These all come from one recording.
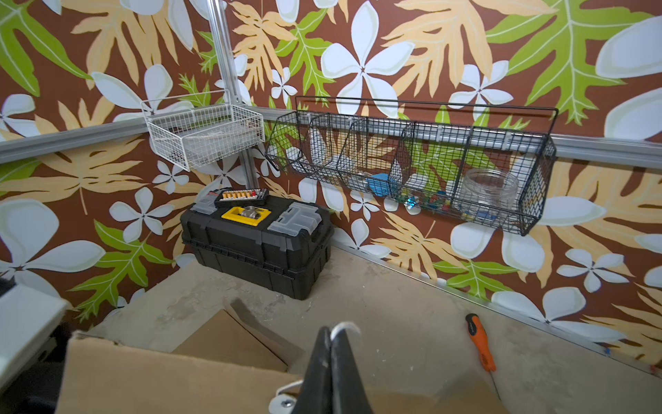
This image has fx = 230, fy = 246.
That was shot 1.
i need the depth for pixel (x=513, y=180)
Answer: Its depth is about 45.4cm.
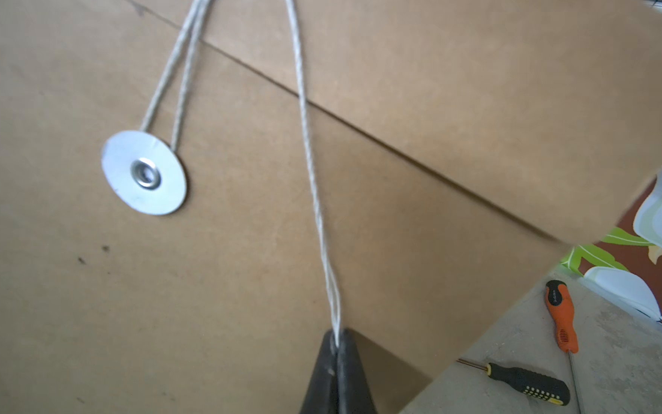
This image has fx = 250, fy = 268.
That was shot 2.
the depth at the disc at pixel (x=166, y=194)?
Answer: Somewhere near 7.9cm.
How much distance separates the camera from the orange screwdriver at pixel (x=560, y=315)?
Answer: Estimated at 39.8cm.
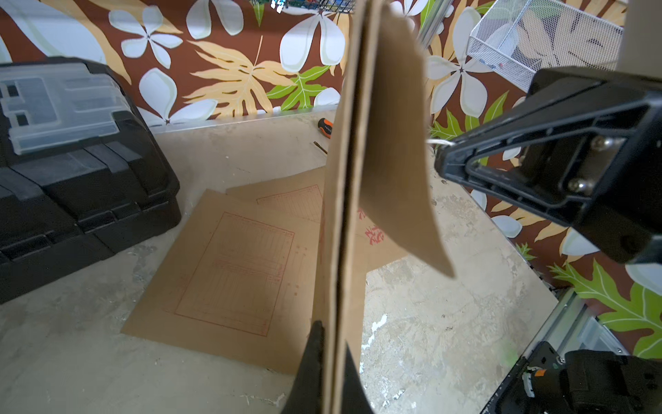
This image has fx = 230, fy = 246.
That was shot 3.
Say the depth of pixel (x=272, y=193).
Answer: Maybe 48.5cm.
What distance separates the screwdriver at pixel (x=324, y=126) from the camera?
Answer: Looks like 61.4cm.
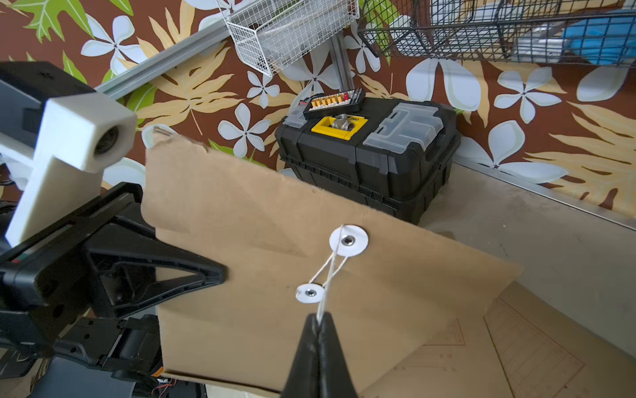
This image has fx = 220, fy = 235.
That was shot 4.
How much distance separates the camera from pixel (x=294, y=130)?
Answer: Pixel (x=294, y=130) sits about 55.3cm away.
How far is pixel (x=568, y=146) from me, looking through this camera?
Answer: Close to 39.1cm.
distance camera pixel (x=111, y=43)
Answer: Looks like 42.7cm.
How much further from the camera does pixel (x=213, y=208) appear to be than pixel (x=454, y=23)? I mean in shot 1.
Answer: Approximately 24.1cm.
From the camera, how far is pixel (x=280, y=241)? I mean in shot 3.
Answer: Somewhere near 42.9cm.
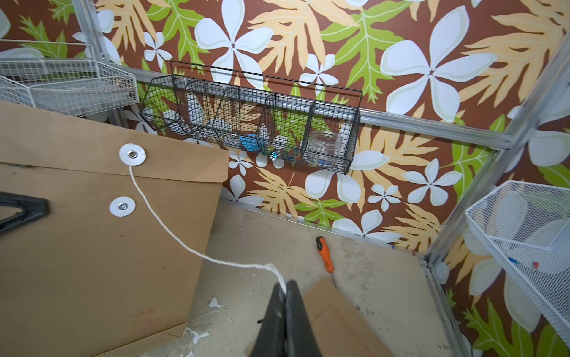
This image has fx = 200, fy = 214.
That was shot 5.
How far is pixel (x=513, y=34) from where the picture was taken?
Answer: It's 40.8cm away.
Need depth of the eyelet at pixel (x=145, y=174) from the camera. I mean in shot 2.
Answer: Around 7.8cm.
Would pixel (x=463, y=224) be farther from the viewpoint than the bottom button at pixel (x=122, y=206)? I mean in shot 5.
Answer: yep
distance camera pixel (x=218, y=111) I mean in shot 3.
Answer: Approximately 57.7cm.
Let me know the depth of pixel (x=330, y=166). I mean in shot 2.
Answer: Maybe 6.7cm.
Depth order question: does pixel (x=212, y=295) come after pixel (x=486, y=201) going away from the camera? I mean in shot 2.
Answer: yep
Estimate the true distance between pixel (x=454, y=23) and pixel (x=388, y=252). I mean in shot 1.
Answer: They're about 54.6cm apart.
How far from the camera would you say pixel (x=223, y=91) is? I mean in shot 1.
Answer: About 77.0cm.
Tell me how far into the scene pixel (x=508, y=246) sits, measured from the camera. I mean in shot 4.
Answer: Maybe 39.4cm.
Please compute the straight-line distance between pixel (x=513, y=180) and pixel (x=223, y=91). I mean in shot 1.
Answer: It's about 83.6cm.
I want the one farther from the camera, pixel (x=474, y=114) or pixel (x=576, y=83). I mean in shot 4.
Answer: pixel (x=474, y=114)
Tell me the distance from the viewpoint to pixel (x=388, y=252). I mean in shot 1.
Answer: Around 73.6cm.
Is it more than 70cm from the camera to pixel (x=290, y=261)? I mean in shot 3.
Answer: nope
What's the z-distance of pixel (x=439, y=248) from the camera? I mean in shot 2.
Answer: Its depth is about 7.0cm.
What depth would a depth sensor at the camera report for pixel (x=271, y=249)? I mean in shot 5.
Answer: It's about 61.9cm away.
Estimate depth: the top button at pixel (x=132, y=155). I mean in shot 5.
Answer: Looks like 22.5cm.
